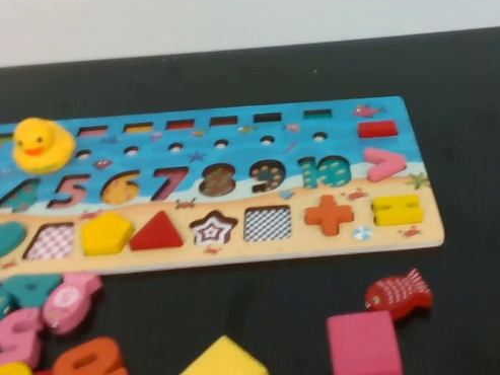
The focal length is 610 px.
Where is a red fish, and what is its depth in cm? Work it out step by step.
Pixel: (398, 293)
Edges: (368, 308), (427, 285)
Size in the image = √((427 − 368)² + (308 − 285)²) = 63 px
Physical size ≈ 4.1 cm
Depth = focal length × physical size / size in the image = 610 × 4.1 / 63 = 39.7 cm
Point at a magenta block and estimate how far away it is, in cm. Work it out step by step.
Pixel: (364, 343)
Edges: (329, 349), (397, 341)
Size in the image = √((397 − 329)² + (349 − 341)²) = 68 px
Physical size ≈ 3.7 cm
Depth = focal length × physical size / size in the image = 610 × 3.7 / 68 = 33.2 cm
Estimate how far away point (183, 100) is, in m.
0.600
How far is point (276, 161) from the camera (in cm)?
51.8
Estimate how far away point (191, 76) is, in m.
0.634
